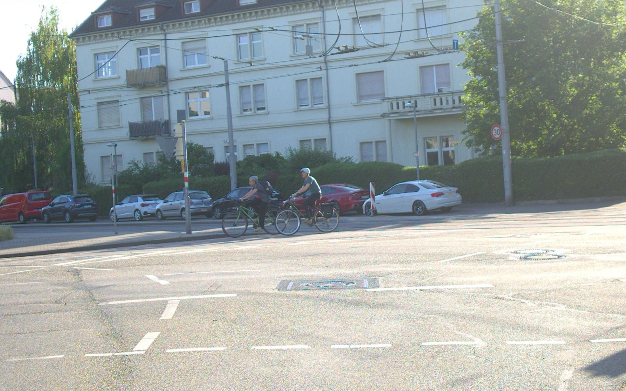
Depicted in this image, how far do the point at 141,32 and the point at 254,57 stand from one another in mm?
9619

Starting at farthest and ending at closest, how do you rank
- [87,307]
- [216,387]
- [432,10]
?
[432,10] > [87,307] > [216,387]

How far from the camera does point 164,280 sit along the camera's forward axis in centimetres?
1568

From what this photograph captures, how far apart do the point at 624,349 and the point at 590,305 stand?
8.62ft

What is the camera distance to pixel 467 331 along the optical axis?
1010 cm

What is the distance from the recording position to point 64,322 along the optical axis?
1172 centimetres

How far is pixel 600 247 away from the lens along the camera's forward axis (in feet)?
60.1

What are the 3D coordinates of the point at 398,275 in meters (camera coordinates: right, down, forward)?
(1.18, 1.13, 15.05)

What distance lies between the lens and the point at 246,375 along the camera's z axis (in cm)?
828

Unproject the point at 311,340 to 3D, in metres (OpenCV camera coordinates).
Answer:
(0.00, 1.31, 9.86)

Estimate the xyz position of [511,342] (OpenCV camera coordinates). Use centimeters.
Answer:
(170, 127, 947)

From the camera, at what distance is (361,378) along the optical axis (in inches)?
323

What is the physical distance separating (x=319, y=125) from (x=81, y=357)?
63365mm

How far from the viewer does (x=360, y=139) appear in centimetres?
7108

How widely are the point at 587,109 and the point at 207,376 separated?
4346 cm

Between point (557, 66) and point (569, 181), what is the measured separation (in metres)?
6.49

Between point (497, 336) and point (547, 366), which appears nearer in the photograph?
point (547, 366)

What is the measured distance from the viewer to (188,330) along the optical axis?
10.6 meters

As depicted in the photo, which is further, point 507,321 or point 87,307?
point 87,307

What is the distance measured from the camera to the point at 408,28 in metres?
69.1

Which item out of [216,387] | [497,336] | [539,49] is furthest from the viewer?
[539,49]

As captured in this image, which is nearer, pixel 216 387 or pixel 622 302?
pixel 216 387

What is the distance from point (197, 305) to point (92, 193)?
2159 inches
